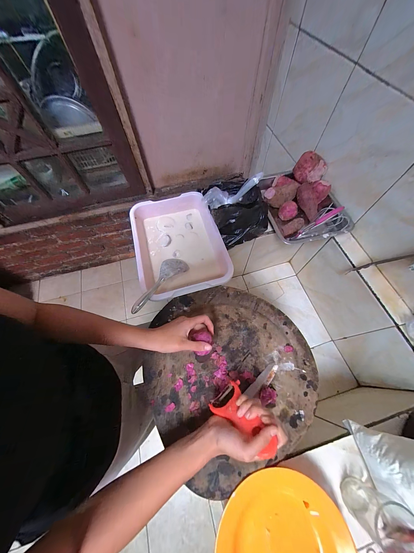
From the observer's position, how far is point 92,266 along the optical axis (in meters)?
1.388

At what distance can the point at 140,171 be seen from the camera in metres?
0.965

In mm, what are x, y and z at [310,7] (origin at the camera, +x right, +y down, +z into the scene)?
(320, -833, 589)

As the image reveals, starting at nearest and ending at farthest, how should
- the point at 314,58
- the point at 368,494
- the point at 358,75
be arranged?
the point at 368,494 → the point at 358,75 → the point at 314,58

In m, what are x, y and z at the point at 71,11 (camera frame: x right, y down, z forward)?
(-0.346, -0.677, 0.485)

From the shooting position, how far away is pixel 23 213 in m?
0.969

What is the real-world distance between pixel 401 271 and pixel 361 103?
453 millimetres

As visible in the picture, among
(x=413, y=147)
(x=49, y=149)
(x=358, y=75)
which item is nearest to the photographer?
(x=413, y=147)

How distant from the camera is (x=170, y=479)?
26.4 centimetres

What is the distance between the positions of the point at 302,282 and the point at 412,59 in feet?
2.110

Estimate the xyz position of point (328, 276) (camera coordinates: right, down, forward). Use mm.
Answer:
(439, -1, 687)

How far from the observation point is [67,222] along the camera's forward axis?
3.404 feet

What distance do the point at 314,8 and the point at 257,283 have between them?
907mm

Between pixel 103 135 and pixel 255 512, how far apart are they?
1.222m

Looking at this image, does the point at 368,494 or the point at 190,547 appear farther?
the point at 190,547

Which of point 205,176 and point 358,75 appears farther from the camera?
point 205,176

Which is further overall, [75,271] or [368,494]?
[75,271]

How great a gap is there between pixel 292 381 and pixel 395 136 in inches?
24.24

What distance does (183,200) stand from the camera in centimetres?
60.8

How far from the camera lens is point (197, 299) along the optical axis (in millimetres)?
470

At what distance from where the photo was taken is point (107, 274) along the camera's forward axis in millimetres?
1382

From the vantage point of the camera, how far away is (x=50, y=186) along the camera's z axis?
0.921 m

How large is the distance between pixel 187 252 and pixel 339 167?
546 millimetres
